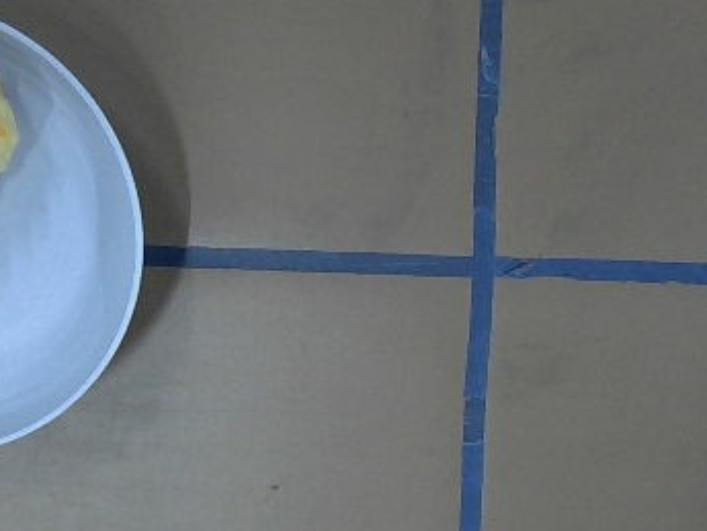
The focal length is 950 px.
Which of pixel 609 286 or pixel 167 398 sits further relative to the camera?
pixel 167 398

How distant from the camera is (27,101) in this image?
0.431 m

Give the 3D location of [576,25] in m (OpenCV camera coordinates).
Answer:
(0.098, -0.106, 0.408)

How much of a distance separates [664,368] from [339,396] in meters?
0.153

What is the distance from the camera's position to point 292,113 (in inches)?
16.79

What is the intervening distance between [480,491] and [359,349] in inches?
3.53

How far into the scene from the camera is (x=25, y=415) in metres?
0.438

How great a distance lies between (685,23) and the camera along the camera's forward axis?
40.4 cm

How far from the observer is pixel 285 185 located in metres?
0.433

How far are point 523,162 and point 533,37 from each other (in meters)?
0.055

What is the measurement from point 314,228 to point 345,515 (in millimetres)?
139

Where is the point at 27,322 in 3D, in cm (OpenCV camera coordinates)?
(-15.0, 2.6, 45.0)

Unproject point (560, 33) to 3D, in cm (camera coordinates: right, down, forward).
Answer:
(9.1, -10.2, 41.0)

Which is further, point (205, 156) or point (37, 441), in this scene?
point (37, 441)

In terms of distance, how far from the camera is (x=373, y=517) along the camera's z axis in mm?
458

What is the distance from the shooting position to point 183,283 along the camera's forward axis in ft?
1.462

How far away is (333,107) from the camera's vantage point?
16.71 inches

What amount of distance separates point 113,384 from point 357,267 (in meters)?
0.129

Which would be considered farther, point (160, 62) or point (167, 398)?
point (167, 398)

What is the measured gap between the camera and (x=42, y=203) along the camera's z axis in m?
0.440

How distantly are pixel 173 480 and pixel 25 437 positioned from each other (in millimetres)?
73
